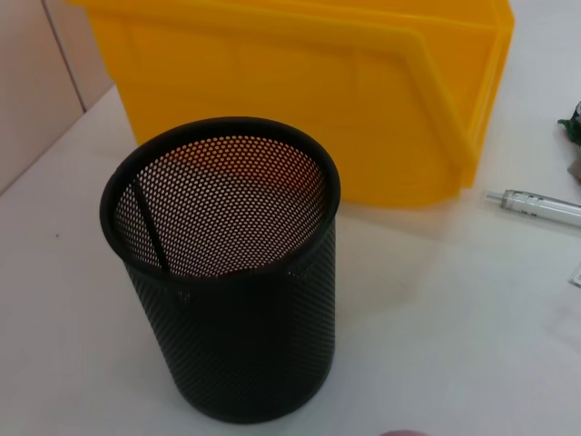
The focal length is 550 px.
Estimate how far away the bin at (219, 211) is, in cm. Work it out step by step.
Physical size ≈ 12.6 cm
Opposite edges: (184, 126), (312, 395)
Apparent size = √((312 − 184)² + (395 − 126)²) = 298 px
Depth = focal length × physical size / apparent size = 550 × 12.6 / 298 = 23.3 cm
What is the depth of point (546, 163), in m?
0.341
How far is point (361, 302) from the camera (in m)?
0.278
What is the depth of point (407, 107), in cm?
25.5
